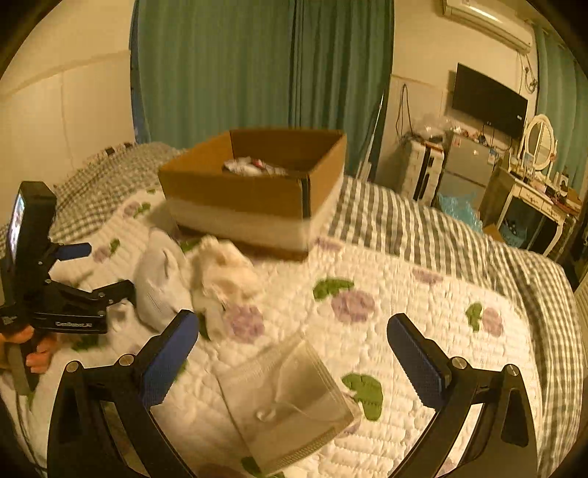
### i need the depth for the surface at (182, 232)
That's 12.4 in.

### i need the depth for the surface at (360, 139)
That's 73.6 in.

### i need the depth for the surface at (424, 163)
That's 51.8 in.

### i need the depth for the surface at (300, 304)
That's 9.0 in.

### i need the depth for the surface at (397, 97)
That's 57.4 in.

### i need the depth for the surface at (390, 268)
That's 10.4 in.

